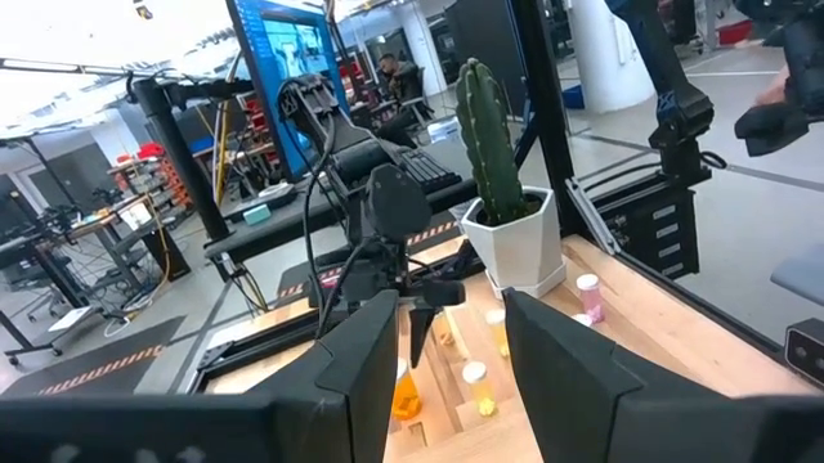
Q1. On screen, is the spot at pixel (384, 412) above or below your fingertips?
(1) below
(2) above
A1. (1) below

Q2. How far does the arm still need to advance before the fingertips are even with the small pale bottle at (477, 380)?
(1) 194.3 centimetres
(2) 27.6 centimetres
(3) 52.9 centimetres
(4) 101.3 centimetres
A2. (2) 27.6 centimetres

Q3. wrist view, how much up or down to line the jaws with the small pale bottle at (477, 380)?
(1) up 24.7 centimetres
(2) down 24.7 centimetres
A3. (2) down 24.7 centimetres

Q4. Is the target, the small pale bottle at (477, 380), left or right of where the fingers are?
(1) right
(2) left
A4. (1) right

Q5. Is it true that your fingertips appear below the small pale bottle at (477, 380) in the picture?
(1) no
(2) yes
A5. (1) no

